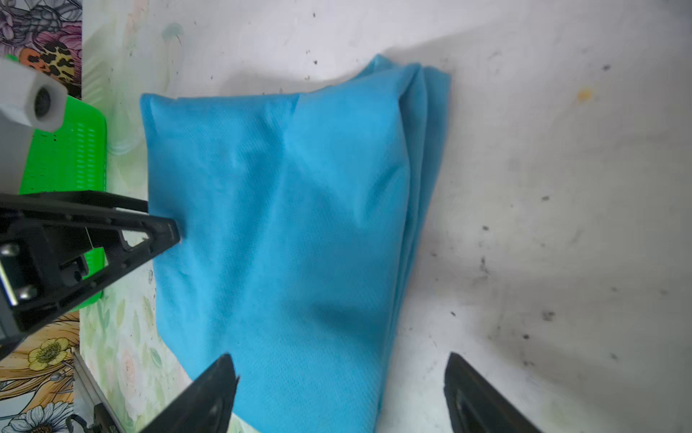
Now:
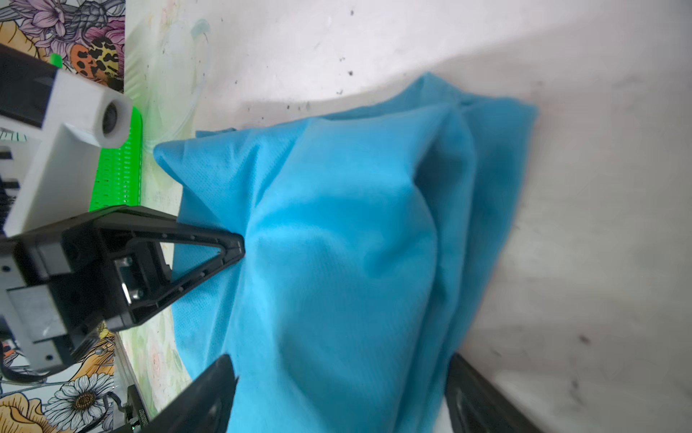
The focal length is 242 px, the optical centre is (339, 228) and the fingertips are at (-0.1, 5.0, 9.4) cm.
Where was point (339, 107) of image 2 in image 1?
[309, 88]
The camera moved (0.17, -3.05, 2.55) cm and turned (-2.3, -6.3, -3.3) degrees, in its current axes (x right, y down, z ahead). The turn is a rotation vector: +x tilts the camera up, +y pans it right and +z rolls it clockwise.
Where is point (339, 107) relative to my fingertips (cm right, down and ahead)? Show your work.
Same point in image 1: (309, 88)
Lens distortion: small, but non-square pixels can throw off triangulation
Depth by eye ≈ 12.9 cm
Right of the camera ≈ 0.0 cm
Down from the camera ≈ -6.1 cm
From the fingertips = (right, down, depth) − fingertips = (0.0, -6.1, 12.9) − (-0.1, 5.0, 9.4) = (0.1, -11.1, 3.5) cm
Between the fingers? no
